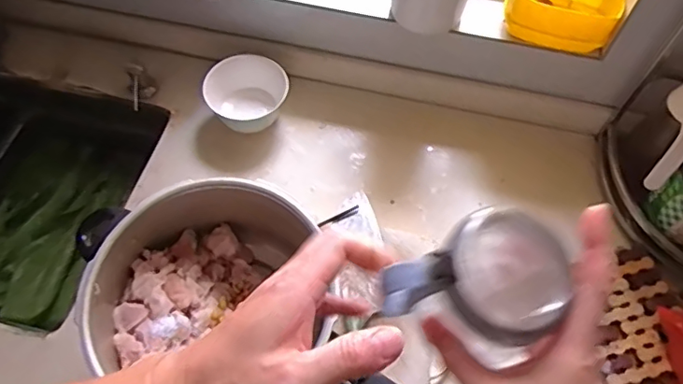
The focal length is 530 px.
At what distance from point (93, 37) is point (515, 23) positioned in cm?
67.0

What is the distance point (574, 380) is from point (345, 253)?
5.73 inches

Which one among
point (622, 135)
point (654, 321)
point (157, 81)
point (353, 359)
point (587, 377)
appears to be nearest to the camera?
point (353, 359)

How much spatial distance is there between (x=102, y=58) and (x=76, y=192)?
0.23 meters

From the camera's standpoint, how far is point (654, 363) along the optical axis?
26.02 inches

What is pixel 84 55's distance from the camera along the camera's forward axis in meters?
0.87

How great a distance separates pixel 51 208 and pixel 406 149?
0.59m

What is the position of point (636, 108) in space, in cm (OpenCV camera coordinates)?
(42.5, -12.1, 75.3)

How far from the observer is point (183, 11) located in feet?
2.65

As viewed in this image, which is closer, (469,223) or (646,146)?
(469,223)

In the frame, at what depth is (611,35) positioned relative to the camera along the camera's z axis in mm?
691

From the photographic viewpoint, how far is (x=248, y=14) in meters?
0.82

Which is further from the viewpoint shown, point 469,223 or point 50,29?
point 50,29

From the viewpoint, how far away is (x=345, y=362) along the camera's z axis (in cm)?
27.7

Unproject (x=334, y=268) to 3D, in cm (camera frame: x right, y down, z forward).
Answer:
(-0.4, 4.4, 31.8)

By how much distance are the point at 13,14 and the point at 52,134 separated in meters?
0.20

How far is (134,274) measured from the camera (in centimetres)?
57.7

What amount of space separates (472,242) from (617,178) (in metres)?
0.57

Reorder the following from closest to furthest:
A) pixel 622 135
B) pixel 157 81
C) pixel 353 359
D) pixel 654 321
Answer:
pixel 353 359 → pixel 654 321 → pixel 622 135 → pixel 157 81

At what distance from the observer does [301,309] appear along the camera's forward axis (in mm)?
294

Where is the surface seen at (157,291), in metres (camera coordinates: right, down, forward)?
(-0.193, 0.102, 0.570)

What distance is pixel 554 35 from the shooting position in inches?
28.37
